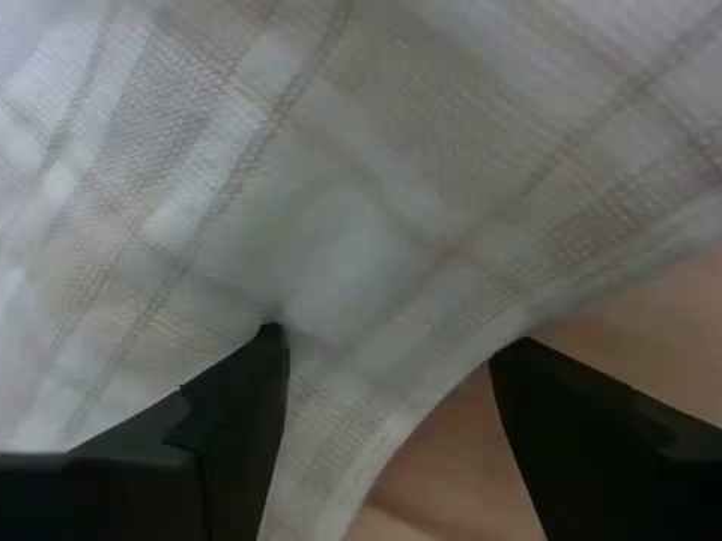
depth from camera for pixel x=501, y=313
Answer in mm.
~107 mm
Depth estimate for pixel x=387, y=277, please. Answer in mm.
~109 mm
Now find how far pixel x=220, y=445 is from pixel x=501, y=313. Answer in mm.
~67 mm
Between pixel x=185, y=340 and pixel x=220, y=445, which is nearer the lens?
pixel x=220, y=445
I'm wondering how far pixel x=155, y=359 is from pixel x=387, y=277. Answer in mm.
~64 mm
